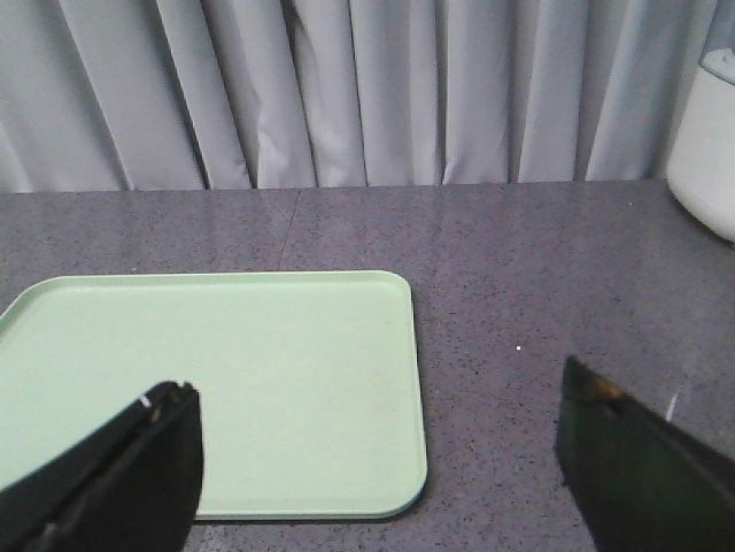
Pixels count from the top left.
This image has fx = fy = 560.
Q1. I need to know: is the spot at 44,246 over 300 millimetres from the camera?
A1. yes

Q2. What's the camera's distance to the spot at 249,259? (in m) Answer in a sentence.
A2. The spot at 249,259 lies at roughly 0.616 metres from the camera.

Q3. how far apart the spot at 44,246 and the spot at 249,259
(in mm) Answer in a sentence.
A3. The direct distance between the spot at 44,246 and the spot at 249,259 works out to 249 millimetres.

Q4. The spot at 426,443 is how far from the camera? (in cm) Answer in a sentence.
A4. Relative to the camera, the spot at 426,443 sits at a depth of 40.1 centimetres.

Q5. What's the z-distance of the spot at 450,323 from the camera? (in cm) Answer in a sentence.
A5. Looking through the camera, the spot at 450,323 is about 51.3 centimetres away.

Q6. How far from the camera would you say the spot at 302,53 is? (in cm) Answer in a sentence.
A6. The depth of the spot at 302,53 is 69.2 centimetres.

